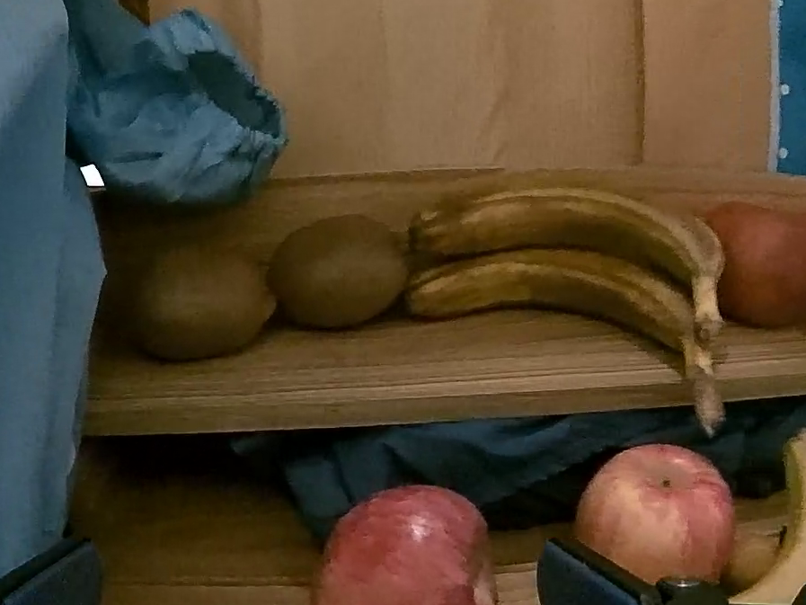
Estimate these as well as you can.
After mirroring the image top-to-bottom, is the red apple at [654, 512] on the right or left side?
Answer:
right
Facing the camera, which way do I nudge the small brown kiwi at [335, 273] so it gets nearer the red apple at [654, 512], my left or right?
Answer:
left
If y coordinates were measured upward from the bottom edge of the photo, which of the yellow banana at [609, 289] or the red apple at [654, 512] would have the larger y?
Answer:
the yellow banana
Dragging a cursor across the photo from the left edge to the right edge, which would it pass first, the small brown kiwi at [335, 273] or the yellow banana at [609, 289]?
Answer:
the small brown kiwi
